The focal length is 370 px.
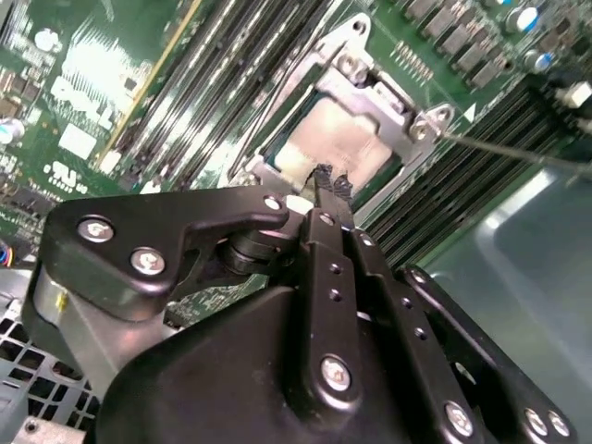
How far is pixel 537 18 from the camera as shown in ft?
0.490

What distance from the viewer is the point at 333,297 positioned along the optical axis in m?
0.084

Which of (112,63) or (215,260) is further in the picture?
(112,63)

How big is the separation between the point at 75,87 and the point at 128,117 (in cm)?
2.4

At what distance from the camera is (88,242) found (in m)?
0.066

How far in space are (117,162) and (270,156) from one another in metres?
0.066

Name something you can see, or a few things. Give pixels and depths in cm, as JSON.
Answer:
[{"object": "cpu cover", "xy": [361, 89], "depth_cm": 15.7}]

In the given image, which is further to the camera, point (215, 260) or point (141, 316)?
point (215, 260)

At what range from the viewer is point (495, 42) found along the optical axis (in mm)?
154

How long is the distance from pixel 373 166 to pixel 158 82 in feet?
0.331

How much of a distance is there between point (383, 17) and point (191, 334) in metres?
0.141

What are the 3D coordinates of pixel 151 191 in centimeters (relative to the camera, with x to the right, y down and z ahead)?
(-6.3, -1.3, 16.1)

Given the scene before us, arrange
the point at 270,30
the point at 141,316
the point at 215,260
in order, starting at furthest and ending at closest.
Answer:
the point at 270,30 > the point at 215,260 > the point at 141,316

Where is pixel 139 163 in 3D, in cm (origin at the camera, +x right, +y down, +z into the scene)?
(-6.8, -2.5, 16.1)

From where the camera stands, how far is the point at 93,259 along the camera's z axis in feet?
0.211

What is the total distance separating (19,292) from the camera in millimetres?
225

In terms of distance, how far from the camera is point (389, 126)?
16.3 cm

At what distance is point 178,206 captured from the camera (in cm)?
8.9
